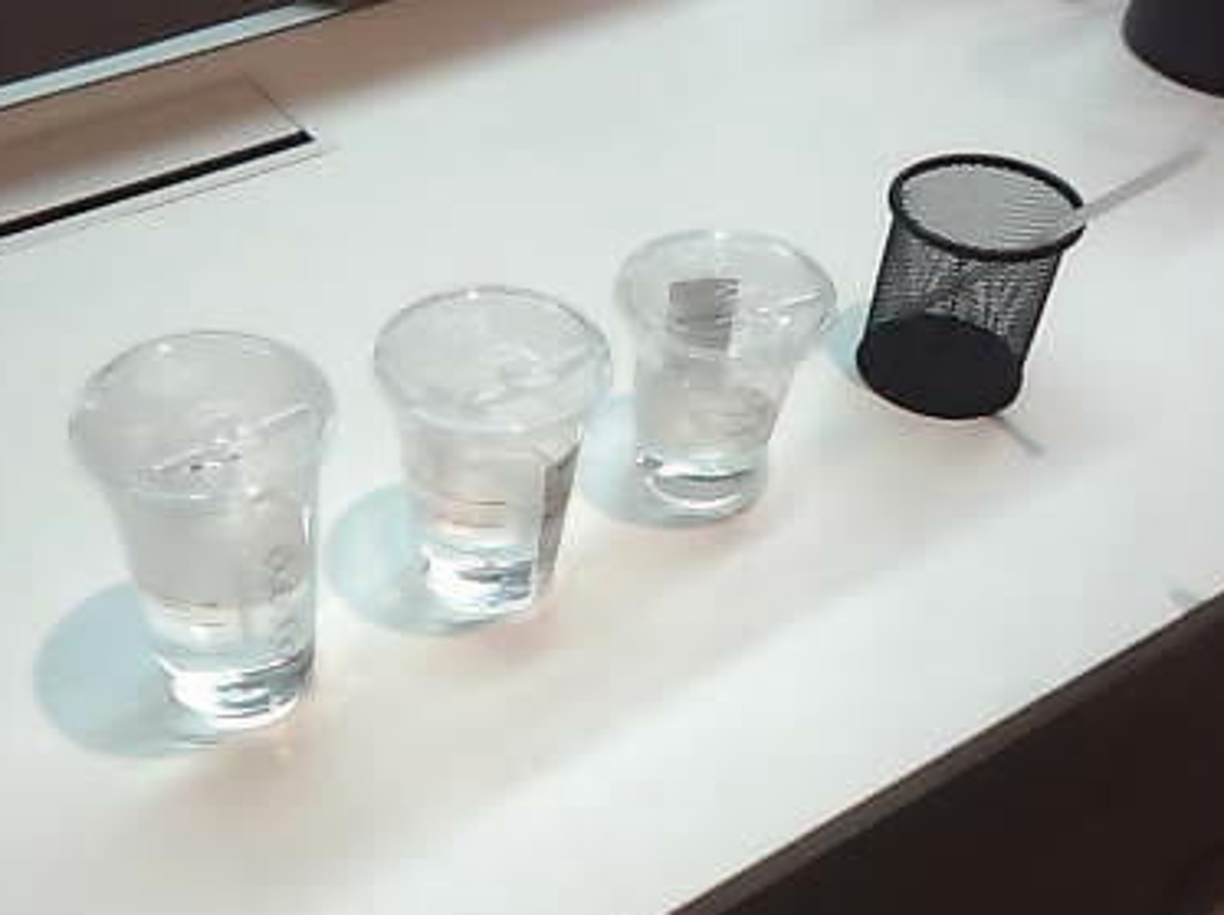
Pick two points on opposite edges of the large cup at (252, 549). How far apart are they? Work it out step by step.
Real span ≈ 15.6 cm
Edges: (171, 337), (304, 682)
Apparent span = √((304 - 171)² + (682 - 337)²) = 370 px
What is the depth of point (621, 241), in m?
0.871
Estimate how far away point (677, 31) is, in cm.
105.0
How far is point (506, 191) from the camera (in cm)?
90.8
